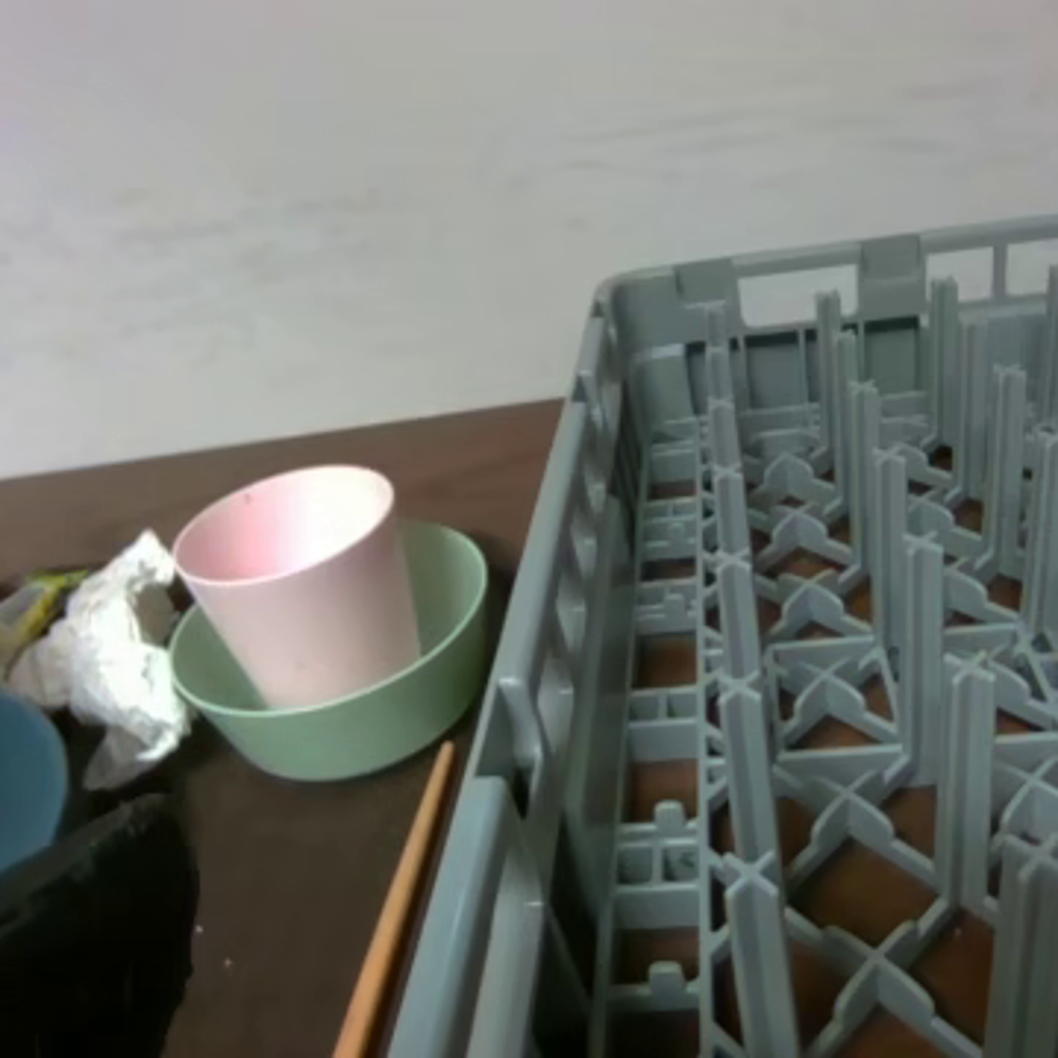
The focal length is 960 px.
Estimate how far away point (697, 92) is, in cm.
53.3
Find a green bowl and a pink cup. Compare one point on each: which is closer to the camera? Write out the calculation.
Green bowl: pixel (336, 739), depth ≈ 31.6 cm
Pink cup: pixel (315, 512), depth ≈ 35.2 cm
Comparison: 31.6 < 35.2
Answer: green bowl
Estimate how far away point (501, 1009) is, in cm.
17.7
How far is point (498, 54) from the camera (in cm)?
52.3
